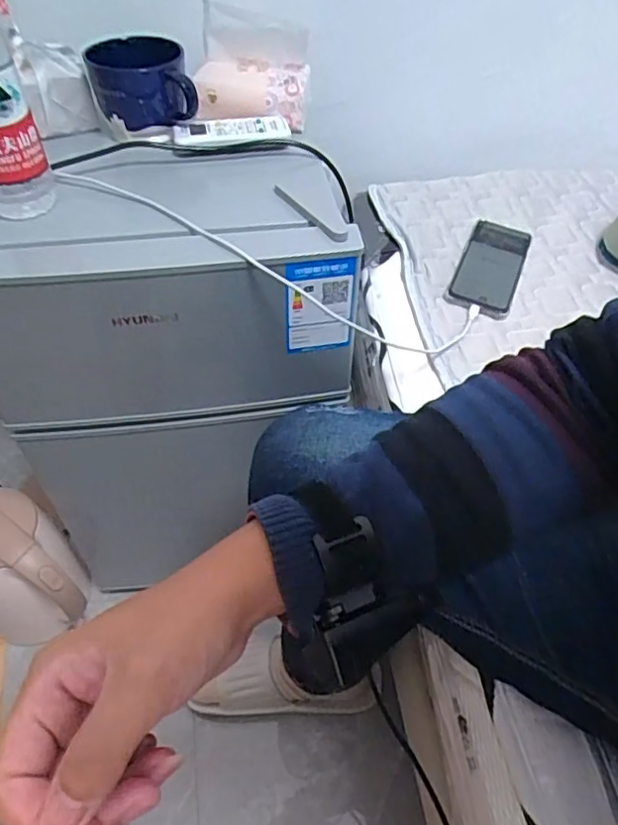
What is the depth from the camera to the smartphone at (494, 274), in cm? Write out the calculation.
Edges: (507, 227), (480, 311)
True span parallel to the image plane ≈ 11.2 cm
Span in pixels = √((507 - 480)² + (311 - 227)²) = 88 px
Focal length ≈ 590 px
Depth = focal length · true span / span in pixels = 590 · 11.2 / 88 = 75.1 cm
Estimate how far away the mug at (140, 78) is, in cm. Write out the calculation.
Edges: (128, 36), (155, 128)
True span parallel to the image plane ≈ 10.4 cm
Span in pixels = √((155 - 128)² + (128 - 36)²) = 96 px
Depth = focal length · true span / span in pixels = 590 · 10.4 / 96 = 63.9 cm
